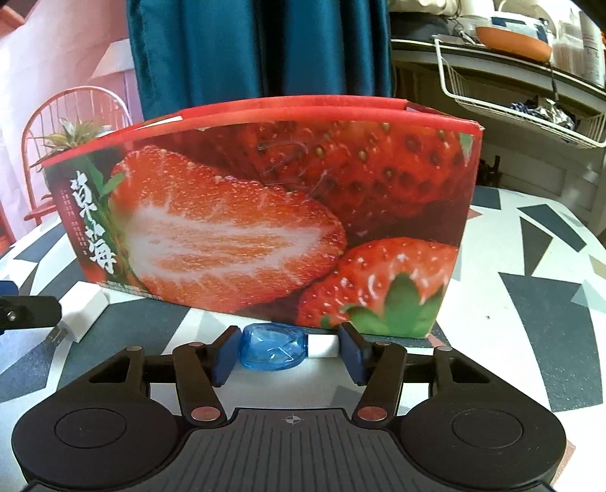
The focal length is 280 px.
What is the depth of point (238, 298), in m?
0.175
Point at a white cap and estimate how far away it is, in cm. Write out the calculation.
Position in the image: (322, 346)
Edge pixels: (323, 334), (323, 358)
Span in the image = 358 - 334 = 24 px
Actual span ≈ 1.3 cm
Depth = focal length · actual span / span in the image = 280 · 1.3 / 24 = 15.2 cm
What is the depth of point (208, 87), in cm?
40.8
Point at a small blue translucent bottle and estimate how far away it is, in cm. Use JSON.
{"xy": [271, 351], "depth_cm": 13.5}
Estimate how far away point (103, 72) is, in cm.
59.9
